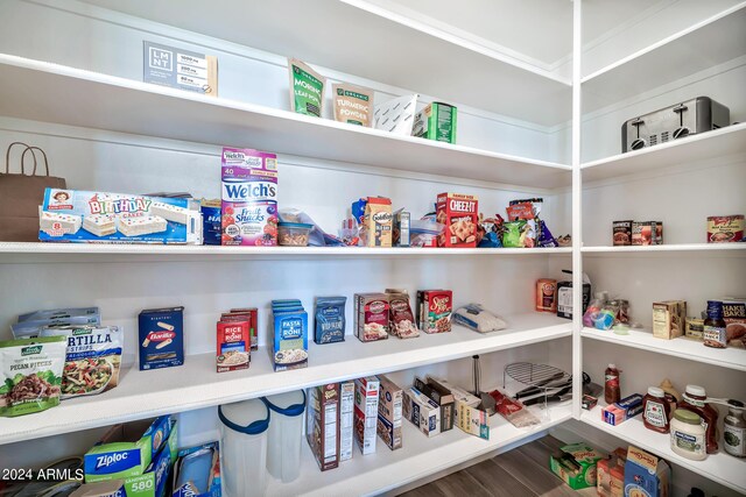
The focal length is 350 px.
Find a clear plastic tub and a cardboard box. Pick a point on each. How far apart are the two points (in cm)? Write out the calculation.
Clear plastic tub: at (286, 434), depth ≈ 102.9 cm
Cardboard box: at (323, 425), depth ≈ 105.3 cm
Gap in the image plane ≈ 10.6 cm
Depth gap = 105.3 − 102.9 = 2.4 cm
Distance = √(gap in the image plane² + depth gap²) = √(10.6² + 2.4²) = 10.9 cm
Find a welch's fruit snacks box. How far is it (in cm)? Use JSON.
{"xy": [250, 198], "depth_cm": 90.5}
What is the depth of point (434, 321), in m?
1.336
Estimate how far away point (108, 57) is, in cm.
97.8
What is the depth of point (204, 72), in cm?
87.2
